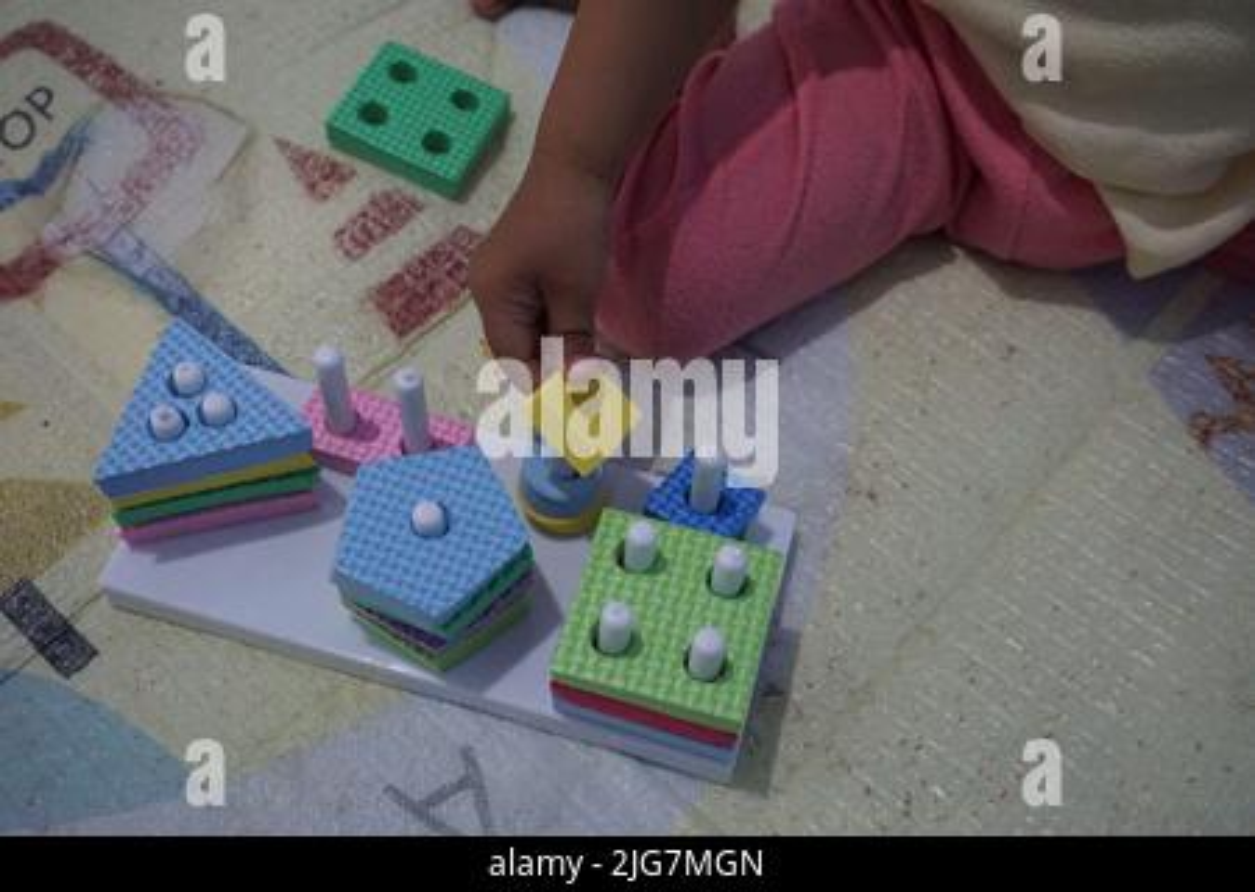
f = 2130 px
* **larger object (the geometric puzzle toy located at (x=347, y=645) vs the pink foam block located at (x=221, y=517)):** The geometric puzzle toy
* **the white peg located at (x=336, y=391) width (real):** 1 cm
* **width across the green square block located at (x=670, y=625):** 6 cm
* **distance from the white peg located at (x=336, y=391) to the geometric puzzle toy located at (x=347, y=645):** 8 cm
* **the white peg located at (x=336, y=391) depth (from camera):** 69 cm
